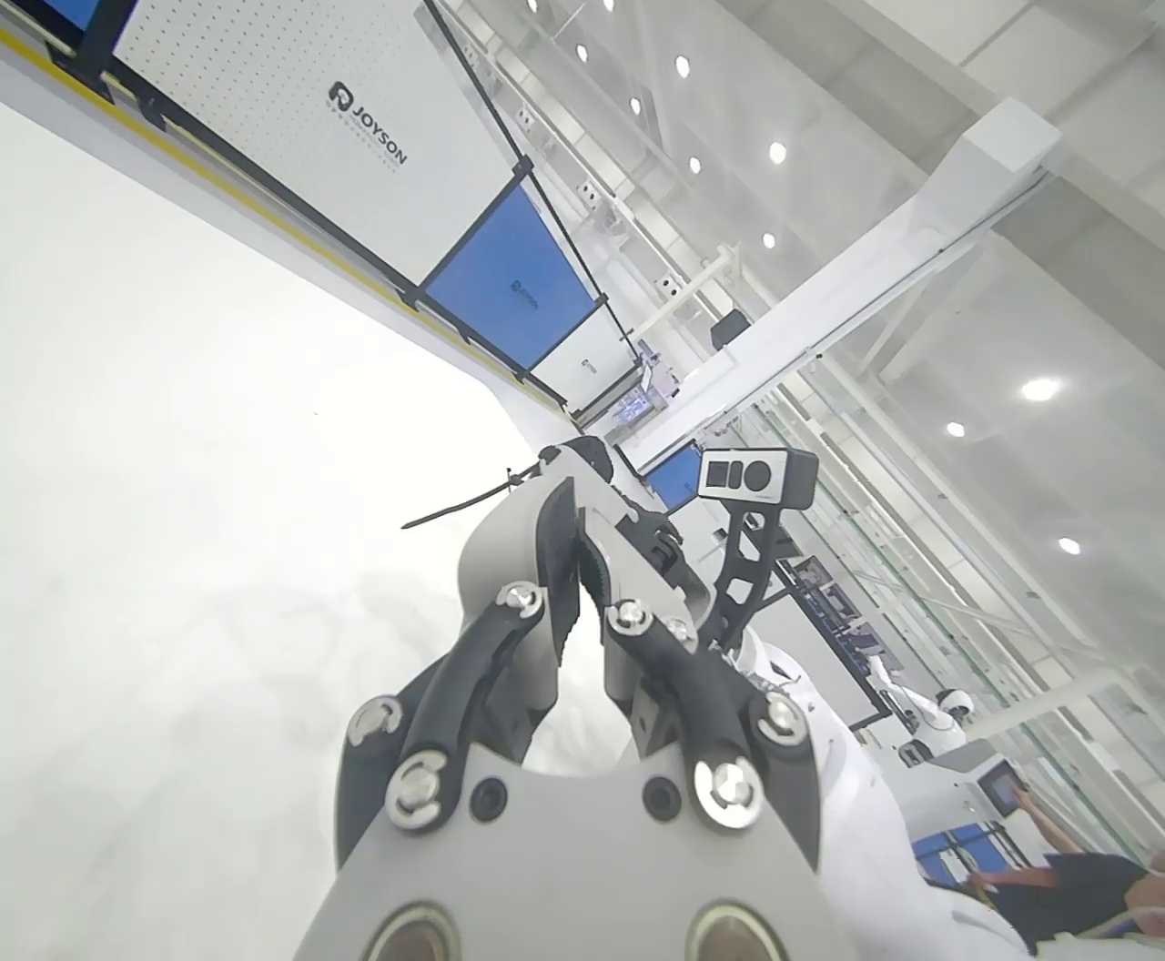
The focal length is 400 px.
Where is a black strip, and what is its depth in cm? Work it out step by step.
Location: (523, 165)
Edges: (424, 290), (530, 159)
Apparent size = √((530 - 424)² + (290 - 159)²) = 169 px
True size ≈ 72.3 cm
Depth = focal length · true size / apparent size = 400 · 72.3 / 169 = 171.1 cm
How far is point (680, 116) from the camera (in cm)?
407.6
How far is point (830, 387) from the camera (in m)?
4.26
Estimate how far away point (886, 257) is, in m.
2.55
